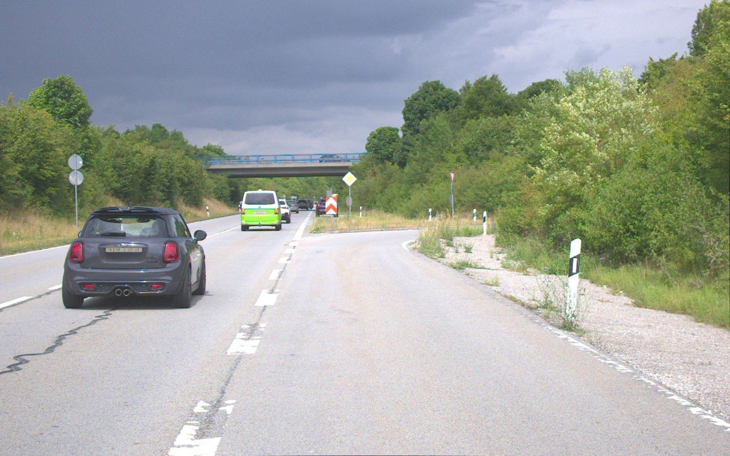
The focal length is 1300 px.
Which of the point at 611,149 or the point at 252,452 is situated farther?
the point at 611,149

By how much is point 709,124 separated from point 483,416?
19643 millimetres

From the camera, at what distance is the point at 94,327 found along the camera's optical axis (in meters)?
14.7

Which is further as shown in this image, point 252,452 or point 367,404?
point 367,404

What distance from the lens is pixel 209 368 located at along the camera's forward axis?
11.3 meters

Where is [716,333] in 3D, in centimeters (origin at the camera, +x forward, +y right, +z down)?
(1674, 454, 140)

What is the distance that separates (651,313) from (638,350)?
571 cm

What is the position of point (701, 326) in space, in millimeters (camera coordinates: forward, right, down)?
(17350, 4516, 1365)

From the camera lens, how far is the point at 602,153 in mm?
33361

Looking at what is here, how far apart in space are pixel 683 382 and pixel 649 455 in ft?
11.0

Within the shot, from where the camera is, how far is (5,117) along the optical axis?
52.2 metres

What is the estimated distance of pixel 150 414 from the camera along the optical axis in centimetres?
899

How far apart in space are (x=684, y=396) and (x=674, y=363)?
2.54 m

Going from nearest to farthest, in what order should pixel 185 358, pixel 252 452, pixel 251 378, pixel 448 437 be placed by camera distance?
1. pixel 252 452
2. pixel 448 437
3. pixel 251 378
4. pixel 185 358

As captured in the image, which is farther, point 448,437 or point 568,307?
point 568,307

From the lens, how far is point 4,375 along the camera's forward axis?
10.9 metres

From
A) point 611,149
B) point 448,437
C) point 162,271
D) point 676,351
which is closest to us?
point 448,437

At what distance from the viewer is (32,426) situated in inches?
336

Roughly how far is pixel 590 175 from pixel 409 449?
25200mm

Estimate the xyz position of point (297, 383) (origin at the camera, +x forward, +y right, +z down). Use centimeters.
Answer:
(1047, -52, 128)

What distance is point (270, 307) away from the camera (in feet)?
57.4

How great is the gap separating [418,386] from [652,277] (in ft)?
46.6

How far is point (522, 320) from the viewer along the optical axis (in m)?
15.7
